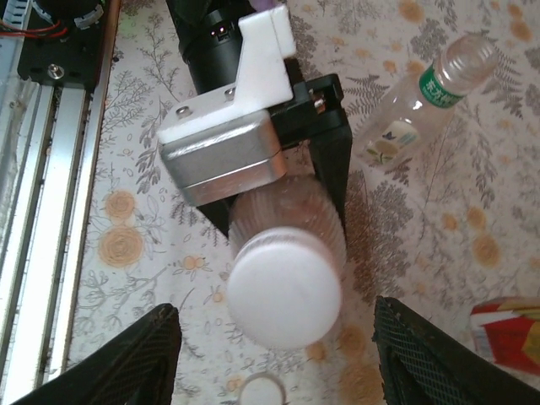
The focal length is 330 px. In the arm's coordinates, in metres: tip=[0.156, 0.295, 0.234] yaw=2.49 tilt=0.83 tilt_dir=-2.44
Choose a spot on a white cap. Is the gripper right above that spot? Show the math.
White cap: pixel (283, 288)
Going straight down, the gripper lands at: (263, 316)
Gap right in the image ≈ 0.006 m
Gap up in the image ≈ 0.008 m
Image right, in the arm's axes = (cos(yaw), sin(yaw)) = (cos(2.49), sin(2.49)) = (-0.795, 0.606)
Image up, in the arm's axes = (-sin(yaw), cos(yaw)) = (-0.606, -0.795)
Move = gap right × image right + gap up × image up = 0.006 × (-0.795, 0.606) + 0.008 × (-0.606, -0.795) = (-0.010, -0.003) m
Goal = tip + move = (0.156, 0.295) + (-0.010, -0.003) = (0.146, 0.292) m
Length of the move = √((-0.010)² + (-0.003)²) = 0.010 m
Lined up (within 0.02 m)? 0.010 < 0.02, so yes
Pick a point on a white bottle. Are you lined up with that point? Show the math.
White bottle: pixel (415, 111)
Going straight down, the gripper lands at: (263, 316)
Gap right in the image ≈ 0.160 m
Gap up in the image ≈ 0.174 m
Image right, in the arm's axes = (cos(yaw), sin(yaw)) = (cos(2.49), sin(2.49)) = (-0.795, 0.606)
Image up, in the arm's axes = (-sin(yaw), cos(yaw)) = (-0.606, -0.795)
Move = gap right × image right + gap up × image up = 0.160 × (-0.795, 0.606) + 0.174 × (-0.606, -0.795) = (-0.233, -0.041) m
Goal = tip + move = (0.156, 0.295) + (-0.233, -0.041) = (-0.077, 0.254) m
Length of the move = √((-0.233)² + (-0.041)²) = 0.237 m
Lined up (within 0.02 m)? 0.237 ≥ 0.02, so no
